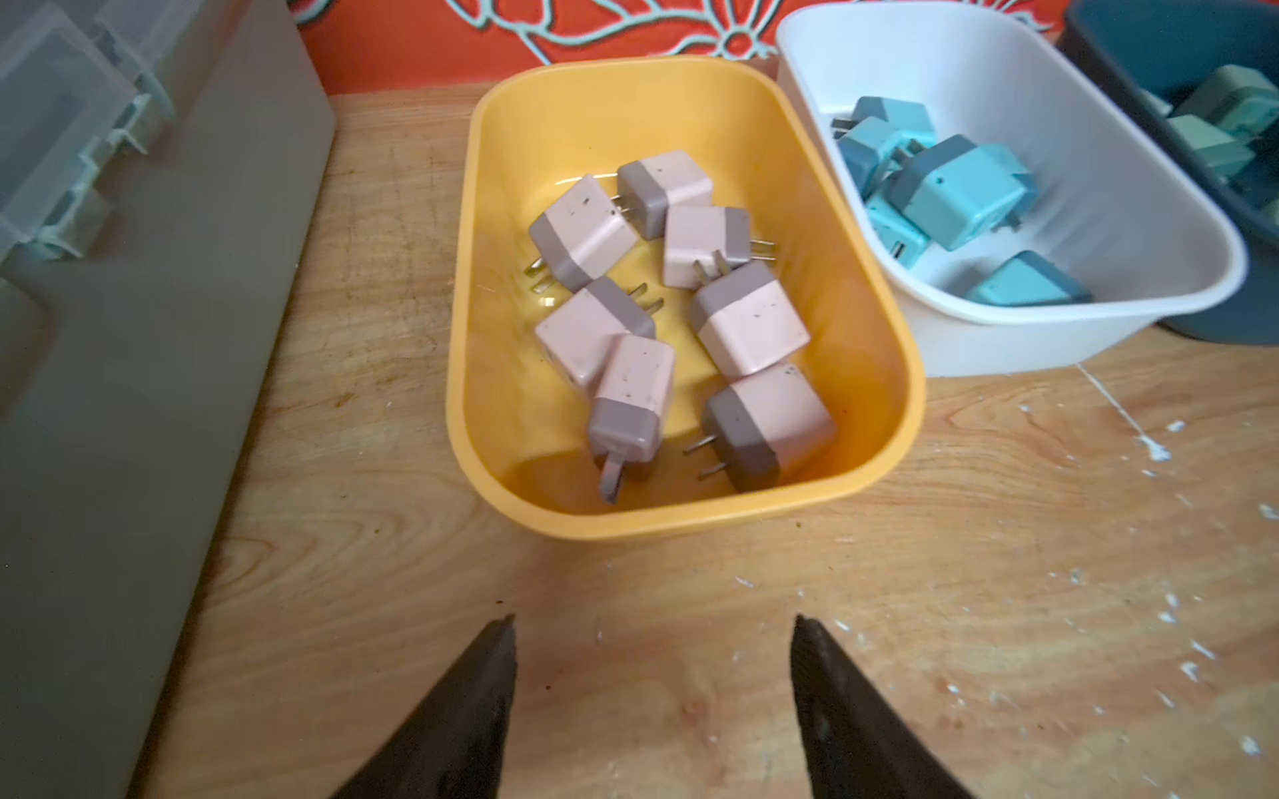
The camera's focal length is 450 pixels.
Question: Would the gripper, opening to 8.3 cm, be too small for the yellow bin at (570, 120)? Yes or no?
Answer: Yes.

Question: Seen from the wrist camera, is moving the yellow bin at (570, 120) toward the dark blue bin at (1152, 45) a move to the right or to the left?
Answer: Right.

